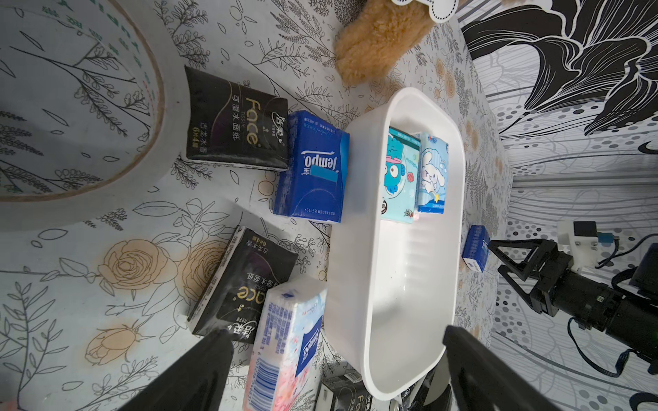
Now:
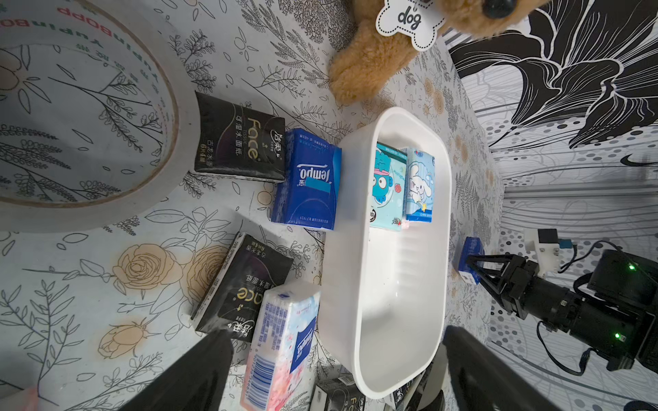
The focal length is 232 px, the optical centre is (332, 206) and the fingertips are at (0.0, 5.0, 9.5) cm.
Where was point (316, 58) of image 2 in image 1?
[321, 33]
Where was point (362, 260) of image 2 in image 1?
[373, 256]
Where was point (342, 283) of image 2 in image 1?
[350, 278]
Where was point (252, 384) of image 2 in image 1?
[255, 389]
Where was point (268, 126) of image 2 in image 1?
[268, 108]
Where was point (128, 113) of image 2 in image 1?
[109, 91]
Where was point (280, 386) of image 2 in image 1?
[285, 391]
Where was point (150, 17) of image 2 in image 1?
out of view
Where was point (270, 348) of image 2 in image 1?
[274, 352]
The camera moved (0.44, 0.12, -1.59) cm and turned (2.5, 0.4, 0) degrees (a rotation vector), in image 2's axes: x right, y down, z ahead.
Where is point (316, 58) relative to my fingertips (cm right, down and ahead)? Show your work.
Match in image 1: (321, 33)
Lens distortion: small
Without the rotation = (321, 33) rotated by (-2.5, -0.4, 0) degrees = (320, 48)
Shift in y = 48 − 58 = -10 px
Pixels from centre = 48 − 206 = -158 px
Depth = (focal length × move down − pixels from centre × move ahead) ÷ shift = (232 × 0.12 − (-158) × (-1.59)) ÷ (-10) = (27.84 − 251.22) ÷ (-10) = -223.38 ÷ (-10) = 22.3 cm
Right of the camera ≈ -1.6 cm
Down from the camera ≈ -13.4 cm
From the fingertips = (right, down, depth) − fingertips = (-1.6, -13.4, 22.3) − (0.0, 5.0, 9.5) = (-1.6, -18.4, 12.8) cm
Between the fingers? no
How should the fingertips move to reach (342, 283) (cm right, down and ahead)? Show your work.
Match in image 1: (350, 278)
Lens distortion: small
Without the rotation = (350, 278) rotated by (-2.5, -0.4, 0) degrees = (349, 289)
Shift in x = 349 − 342 = 7 px, too small to triangulate
Estimated depth ≈ 20.0 cm
Right of the camera ≈ 0.8 cm
Down from the camera ≈ 6.2 cm
From the fingertips = (right, down, depth) − fingertips = (0.8, 6.2, 20.0) − (0.0, 5.0, 9.5) = (0.8, 1.2, 10.5) cm
Between the fingers? no
